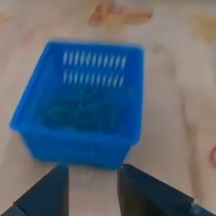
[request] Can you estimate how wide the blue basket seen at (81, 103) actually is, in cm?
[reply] 11.2
